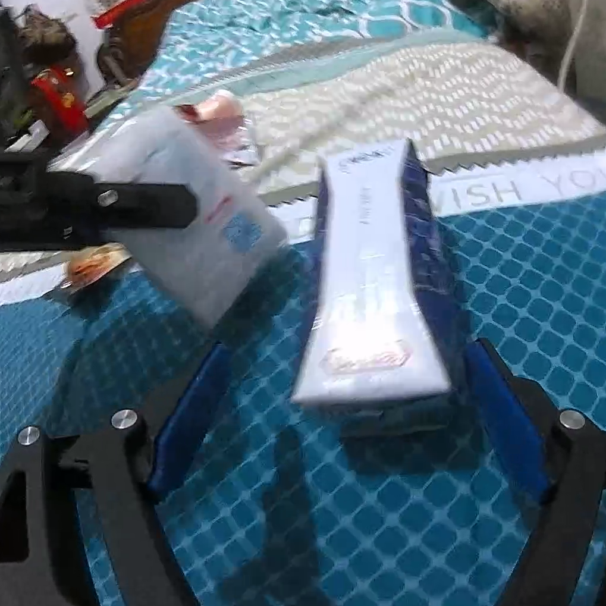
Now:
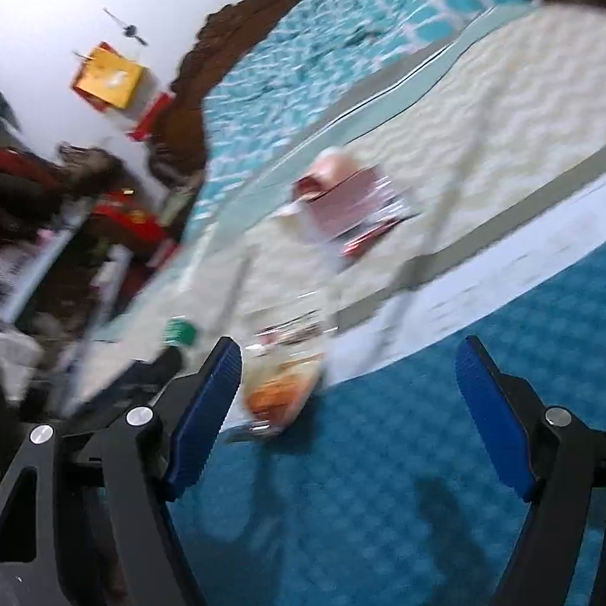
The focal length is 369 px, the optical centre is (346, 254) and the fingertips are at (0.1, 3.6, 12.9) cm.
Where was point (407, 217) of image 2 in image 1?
[248, 165]
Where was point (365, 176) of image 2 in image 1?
[235, 121]
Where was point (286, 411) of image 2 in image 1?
[88, 278]
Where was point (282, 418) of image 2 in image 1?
[82, 281]
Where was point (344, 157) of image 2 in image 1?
[231, 101]
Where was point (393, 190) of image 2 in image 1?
[249, 140]
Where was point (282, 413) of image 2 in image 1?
[85, 278]
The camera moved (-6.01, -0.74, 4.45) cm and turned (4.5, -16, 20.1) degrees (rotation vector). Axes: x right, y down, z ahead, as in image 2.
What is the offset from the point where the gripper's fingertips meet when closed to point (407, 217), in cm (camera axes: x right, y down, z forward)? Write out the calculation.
Match in image 1: (248, 165)
Lens distortion: too large to triangulate
Depth: about 27.6 cm
Right of the camera = (x - centre x) * depth / focal length = (407 - 346) * 27.6 / 369 = 4.6 cm
Down from the camera = (y - centre y) * depth / focal length = (217 - 254) * 27.6 / 369 = -2.8 cm
Offset = (right, down, depth) - fingertips = (4.6, -2.8, 27.6) - (0.1, 3.6, 12.9) = (4.5, -6.4, 14.7) cm
If I closed now, would that point be between the fingertips? no
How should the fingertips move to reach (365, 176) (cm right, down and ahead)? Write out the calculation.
Match in image 1: (235, 121)
Lens distortion: too large to triangulate
Depth: about 29.3 cm
Right of the camera = (x - centre x) * depth / focal length = (365 - 346) * 29.3 / 369 = 1.5 cm
Down from the camera = (y - centre y) * depth / focal length = (176 - 254) * 29.3 / 369 = -6.2 cm
Offset = (right, down, depth) - fingertips = (1.5, -6.2, 29.3) - (0.1, 3.6, 12.9) = (1.4, -9.8, 16.4) cm
If I closed now, would that point be between the fingertips? no
